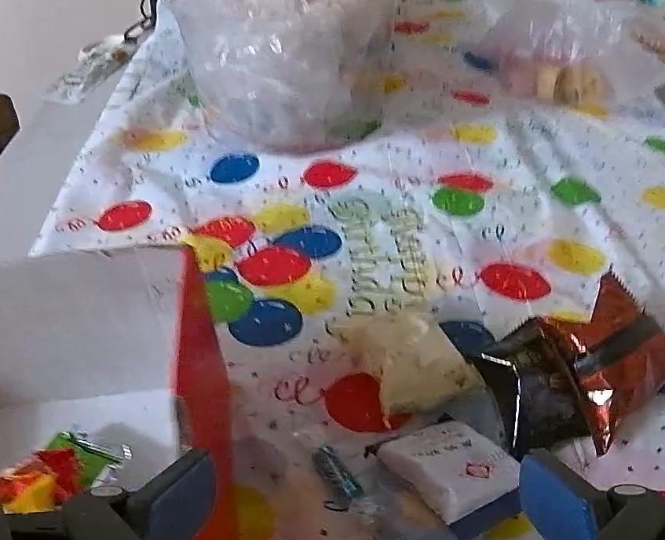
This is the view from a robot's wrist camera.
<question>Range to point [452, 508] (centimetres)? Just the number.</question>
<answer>24.4</answer>
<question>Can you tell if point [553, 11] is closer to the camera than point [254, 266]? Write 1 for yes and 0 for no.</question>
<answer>0</answer>
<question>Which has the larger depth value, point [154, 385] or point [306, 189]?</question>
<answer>point [306, 189]</answer>
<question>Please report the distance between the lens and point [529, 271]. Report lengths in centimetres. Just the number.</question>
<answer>41.4</answer>
